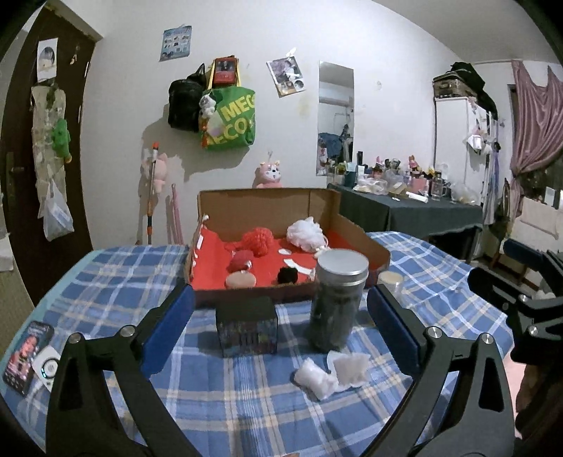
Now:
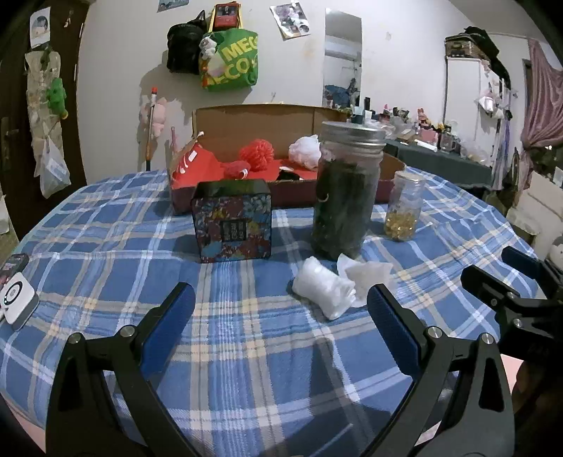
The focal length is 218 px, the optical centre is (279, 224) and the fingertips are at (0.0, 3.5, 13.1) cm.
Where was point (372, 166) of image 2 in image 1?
[356, 291]
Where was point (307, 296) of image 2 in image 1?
[304, 385]
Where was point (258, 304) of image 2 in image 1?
[270, 391]
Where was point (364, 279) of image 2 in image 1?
[347, 369]
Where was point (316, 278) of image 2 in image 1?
[311, 374]
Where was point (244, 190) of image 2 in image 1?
[255, 309]
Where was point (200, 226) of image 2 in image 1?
[223, 337]
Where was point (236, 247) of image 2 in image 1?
[251, 348]
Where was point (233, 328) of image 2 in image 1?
[254, 408]
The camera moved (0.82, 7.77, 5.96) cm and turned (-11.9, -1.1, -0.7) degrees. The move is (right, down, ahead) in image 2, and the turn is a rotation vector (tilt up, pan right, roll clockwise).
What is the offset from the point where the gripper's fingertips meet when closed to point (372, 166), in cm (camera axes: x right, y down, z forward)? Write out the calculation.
In image 1: (356, 291)
Lens distortion: too large to triangulate
Depth by eye ~ 16.2 cm
Right of the camera ~ 7.6 cm
Down from the camera ~ -4.7 cm
From the fingertips = (right, down, depth) - fingertips = (7.6, -4.7, 16.2) - (0.0, 3.5, 13.1) = (7.6, -8.2, 3.1) cm
If I closed now, would that point be between the fingertips? no
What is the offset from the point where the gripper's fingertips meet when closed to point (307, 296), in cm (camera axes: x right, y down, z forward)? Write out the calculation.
In image 1: (304, 385)
Lens distortion: too large to triangulate
Depth by eye ~ 16.1 cm
Right of the camera ~ 2.1 cm
Down from the camera ~ 5.6 cm
From the fingertips = (right, down, depth) - fingertips = (2.1, 5.6, 16.1) - (0.0, 3.5, 13.1) = (2.1, 2.1, 3.0) cm
If I closed now, would that point be between the fingertips? no
